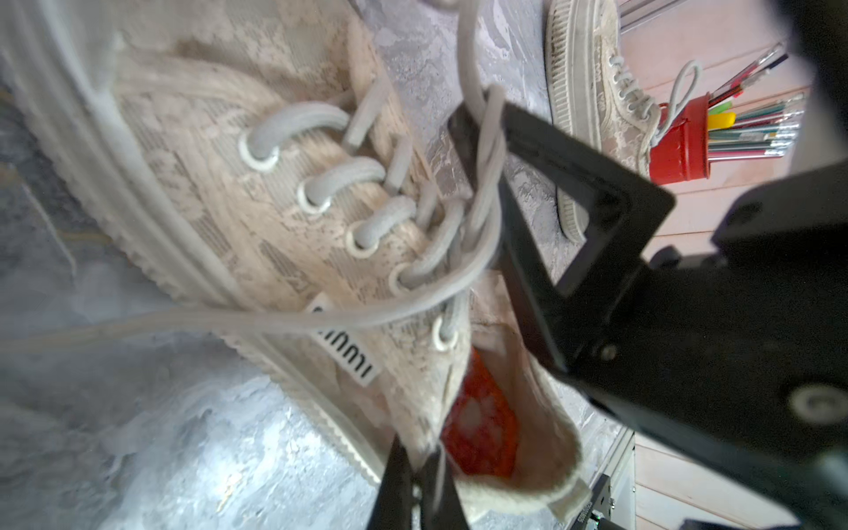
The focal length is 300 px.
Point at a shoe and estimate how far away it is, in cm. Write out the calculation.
Location: (602, 109)
Edges: (545, 40), (676, 116)
Span in the image = sqrt((676 - 545)**2 + (116 - 40)**2) = 151 px
Real span ~ 13.7 cm
Distance = focal length * real span / span in the image = 300 * 13.7 / 151 = 27.2 cm
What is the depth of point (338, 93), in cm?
10.0
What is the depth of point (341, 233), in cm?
8.4
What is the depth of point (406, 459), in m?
0.078
